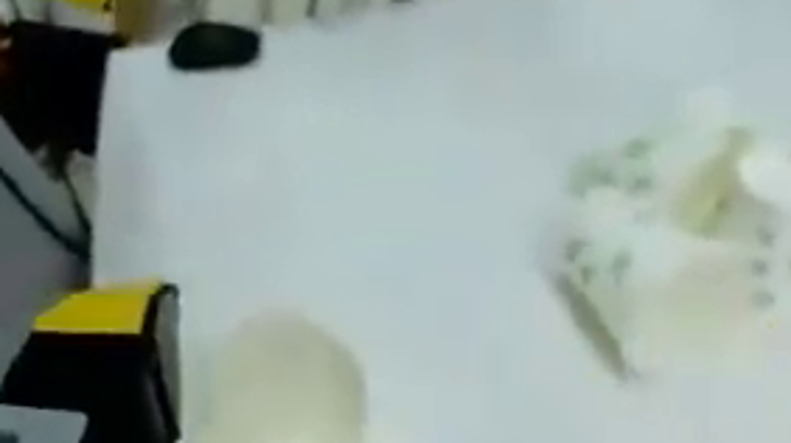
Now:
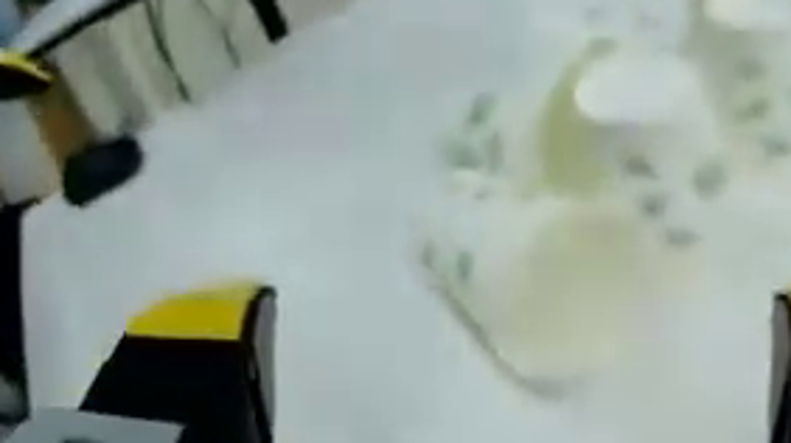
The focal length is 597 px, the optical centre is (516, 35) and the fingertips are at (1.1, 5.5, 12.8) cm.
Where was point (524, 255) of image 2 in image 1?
[675, 275]
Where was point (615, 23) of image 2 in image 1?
[755, 119]
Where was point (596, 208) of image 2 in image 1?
[726, 257]
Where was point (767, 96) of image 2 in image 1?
out of view
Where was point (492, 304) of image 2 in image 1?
[635, 304]
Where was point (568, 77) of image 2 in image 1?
[729, 150]
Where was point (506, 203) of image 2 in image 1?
[666, 230]
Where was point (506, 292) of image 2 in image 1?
[651, 299]
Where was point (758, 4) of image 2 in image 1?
out of view
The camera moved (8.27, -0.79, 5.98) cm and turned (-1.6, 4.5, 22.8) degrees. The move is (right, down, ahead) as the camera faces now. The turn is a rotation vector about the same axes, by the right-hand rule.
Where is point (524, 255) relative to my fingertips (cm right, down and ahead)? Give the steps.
Match in image 1: (675, 275)
Lens distortion: too large to triangulate
Estimated depth: about 18.6 cm
Right of the camera: about 0.3 cm
Down from the camera: about 7.2 cm
From the fingertips = (right, down, depth) - fingertips = (0.3, 7.2, 18.6) - (1.1, 5.5, 12.8) = (-0.8, 1.7, 5.8) cm
Between the fingers? no
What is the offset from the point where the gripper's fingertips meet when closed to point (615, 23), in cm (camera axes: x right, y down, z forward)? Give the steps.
Match in image 1: (755, 119)
Lens distortion: too large to triangulate
Estimated depth: about 32.8 cm
Right of the camera = (x - centre x) * depth / focal length = (615 - 516) * 32.8 / 597 = 5.4 cm
Down from the camera = (y - centre y) * depth / focal length = (23 - 35) * 32.8 / 597 = -0.7 cm
From the fingertips = (right, down, depth) - fingertips = (5.4, -0.7, 32.8) - (1.1, 5.5, 12.8) = (4.3, -6.2, 20.0) cm
Between the fingers? no
